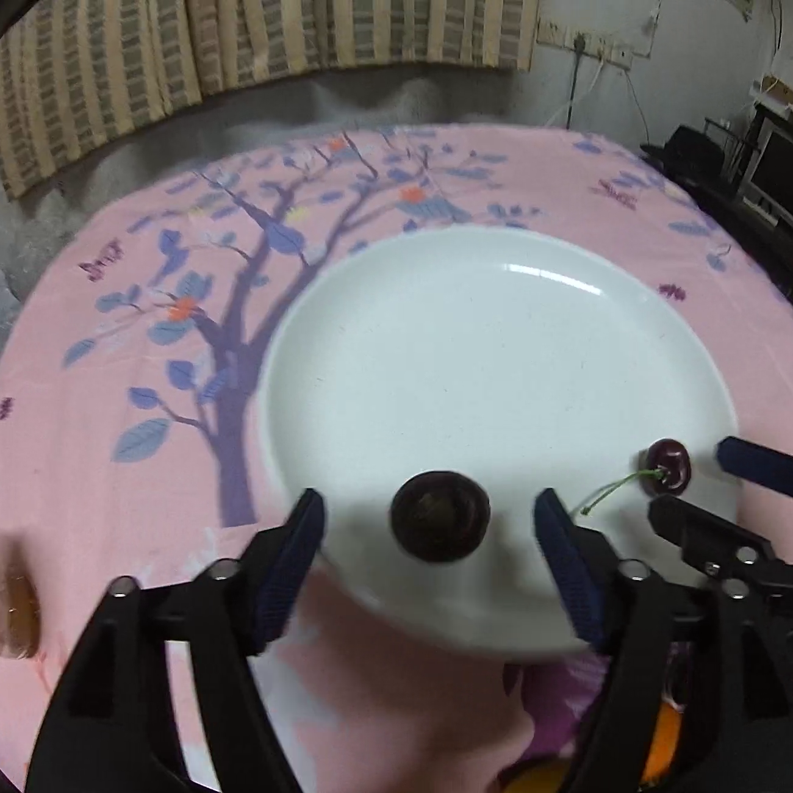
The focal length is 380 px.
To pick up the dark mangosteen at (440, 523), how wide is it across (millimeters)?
38 millimeters
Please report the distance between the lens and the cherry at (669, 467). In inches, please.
6.0 inches
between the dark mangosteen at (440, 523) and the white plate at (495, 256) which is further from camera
the white plate
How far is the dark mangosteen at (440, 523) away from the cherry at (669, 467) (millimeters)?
115 millimeters
